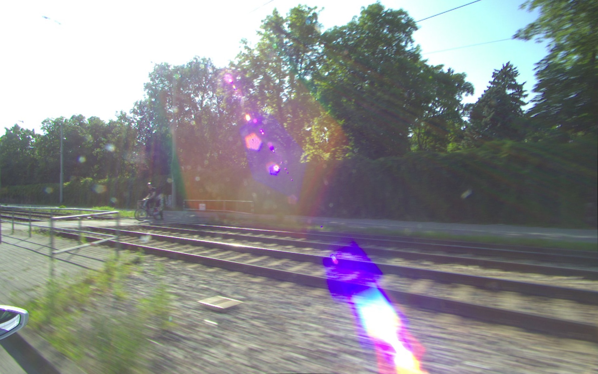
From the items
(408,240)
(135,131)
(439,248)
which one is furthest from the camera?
(135,131)

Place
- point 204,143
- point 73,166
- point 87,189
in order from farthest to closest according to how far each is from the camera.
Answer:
point 73,166
point 87,189
point 204,143

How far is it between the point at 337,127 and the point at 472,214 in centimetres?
1073

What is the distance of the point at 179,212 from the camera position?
2199 cm

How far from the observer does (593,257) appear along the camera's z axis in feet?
23.0

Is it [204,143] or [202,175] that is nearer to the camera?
[202,175]

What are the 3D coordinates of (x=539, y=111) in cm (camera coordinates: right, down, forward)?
(1166, -381, 1485)

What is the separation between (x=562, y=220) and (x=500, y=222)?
1964 mm

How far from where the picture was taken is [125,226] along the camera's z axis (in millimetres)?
13811

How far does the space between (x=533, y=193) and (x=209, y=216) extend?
53.1 feet

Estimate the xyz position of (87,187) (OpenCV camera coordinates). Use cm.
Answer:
(-2469, -56, 3559)

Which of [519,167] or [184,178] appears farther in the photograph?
[184,178]

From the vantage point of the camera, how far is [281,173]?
748 inches

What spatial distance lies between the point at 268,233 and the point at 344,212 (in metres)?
5.57

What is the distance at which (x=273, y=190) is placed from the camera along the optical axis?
1938cm

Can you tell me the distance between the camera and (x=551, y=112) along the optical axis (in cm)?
1399

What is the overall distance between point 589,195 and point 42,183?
2349 inches

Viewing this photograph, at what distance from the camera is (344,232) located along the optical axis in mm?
10880

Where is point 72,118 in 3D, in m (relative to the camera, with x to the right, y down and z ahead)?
(-41.74, -13.19, 56.33)

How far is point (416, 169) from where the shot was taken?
566 inches

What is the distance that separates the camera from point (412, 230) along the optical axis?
11313 millimetres

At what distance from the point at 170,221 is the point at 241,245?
321 inches

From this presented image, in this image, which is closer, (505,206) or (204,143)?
(505,206)
